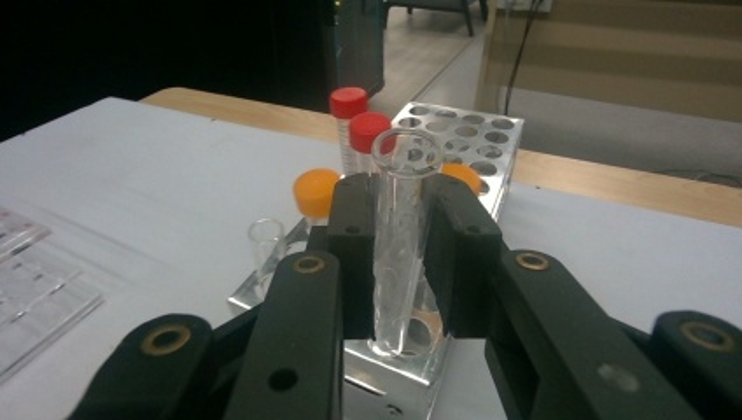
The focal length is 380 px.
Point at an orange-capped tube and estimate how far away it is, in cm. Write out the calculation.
Pixel: (315, 181)
Opposite edges: (307, 215), (320, 168)
Size in pixels = √((320 − 307)² + (215 − 168)²) = 49 px
Actual size ≈ 2.1 cm
Depth = focal length × actual size ÷ size in pixels = 380 × 2.1 ÷ 49 = 16.3 cm
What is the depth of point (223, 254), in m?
0.305
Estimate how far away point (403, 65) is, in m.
2.607
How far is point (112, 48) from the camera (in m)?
0.984
